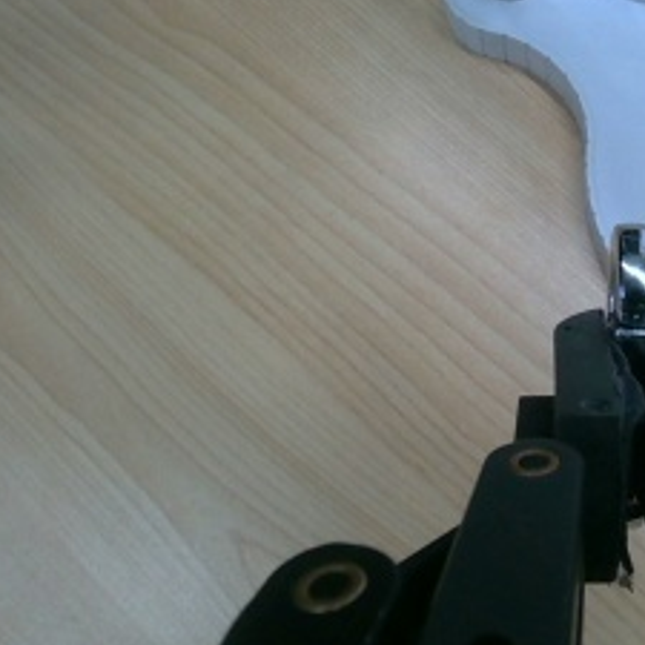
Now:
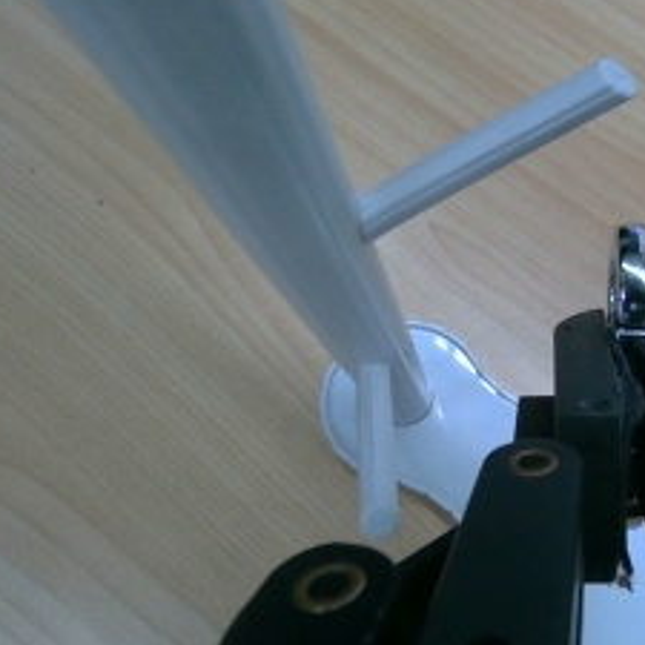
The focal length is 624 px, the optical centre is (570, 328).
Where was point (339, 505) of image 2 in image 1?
[453, 72]
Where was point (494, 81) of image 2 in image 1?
out of view
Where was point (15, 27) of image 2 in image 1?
out of view
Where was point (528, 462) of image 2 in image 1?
on the gripper
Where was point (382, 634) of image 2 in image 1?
on the gripper
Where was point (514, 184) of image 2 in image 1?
out of view
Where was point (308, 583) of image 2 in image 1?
on the gripper
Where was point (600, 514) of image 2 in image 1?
on the gripper
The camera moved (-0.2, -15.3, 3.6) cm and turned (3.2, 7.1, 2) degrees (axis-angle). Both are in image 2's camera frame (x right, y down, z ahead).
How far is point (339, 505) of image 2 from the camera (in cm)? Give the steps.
In image 1: (453, 72)
Lens distortion: small
Corrected for the turn = (453, 72) rotated by (-3.2, -7.1, -2) degrees = (366, 110)
Parallax in y = 110 - 505 = -395 px
Pixels from centre = 110 - 328 = -218 px
Depth = (focal length * move down - pixels from centre * move ahead) / parallax = (624 * (-15.3) - (-218) * 3.6) / (-395) = (-9547.2 - (-784.8)) / (-395) = -8762.4 / (-395) = 22.2 cm
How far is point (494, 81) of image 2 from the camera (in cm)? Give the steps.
In image 1: out of view, so can't triangulate
Depth by eye ≈ 28.7 cm
